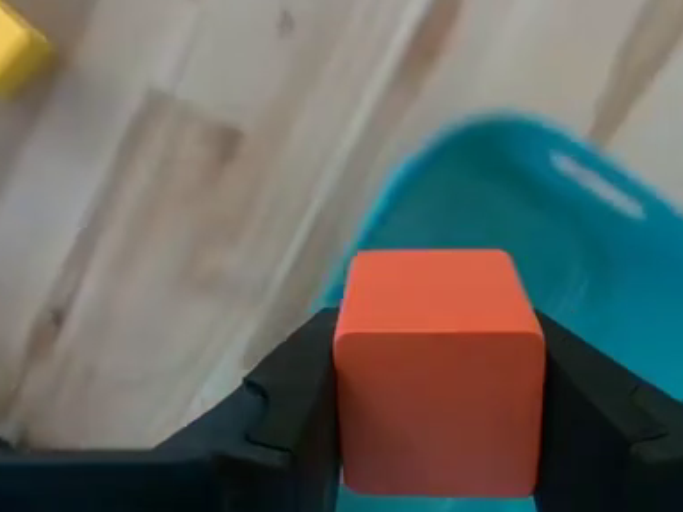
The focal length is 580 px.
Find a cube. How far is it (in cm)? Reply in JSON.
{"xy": [436, 344], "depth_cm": 8.2}
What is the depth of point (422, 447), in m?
0.09
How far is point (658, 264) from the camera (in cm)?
25.1
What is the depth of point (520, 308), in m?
0.09
